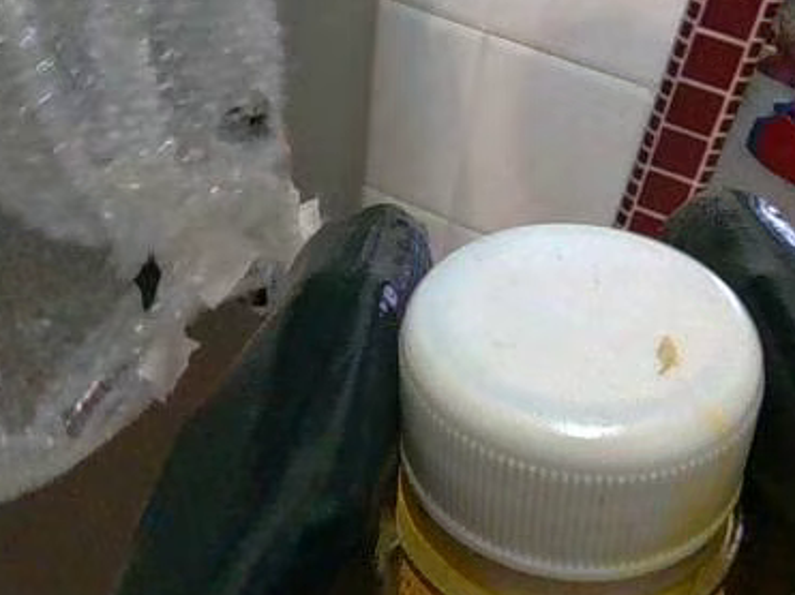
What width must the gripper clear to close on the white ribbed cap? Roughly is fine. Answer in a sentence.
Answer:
For the white ribbed cap, the width is 0.03m.
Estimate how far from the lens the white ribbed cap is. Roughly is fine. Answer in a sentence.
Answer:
Along the camera's viewing axis, the white ribbed cap is 0.06m out.
